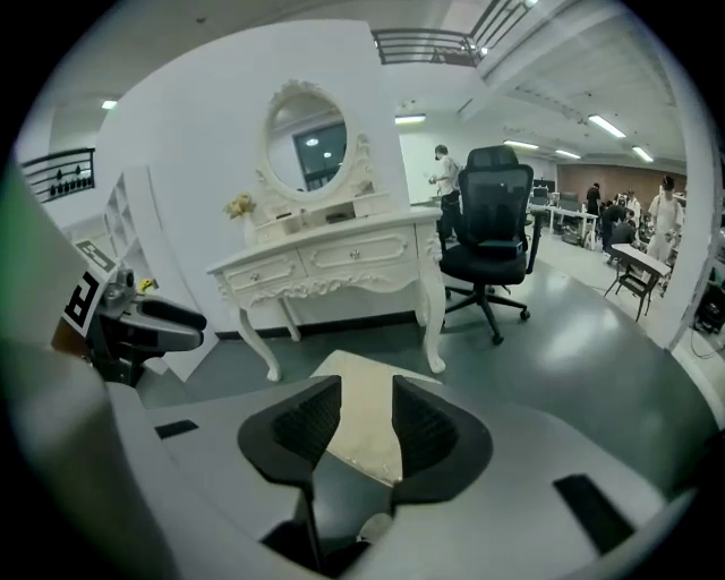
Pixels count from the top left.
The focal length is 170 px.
Point to the dressing table, then give the depth in metres. Format: JSON Answer: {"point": [341, 255], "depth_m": 0.572}
Pixel x=259, y=247 — depth? Answer in metres. Format: JSON Answer: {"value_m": 0.649}
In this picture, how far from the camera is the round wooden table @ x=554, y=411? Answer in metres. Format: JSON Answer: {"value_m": null}
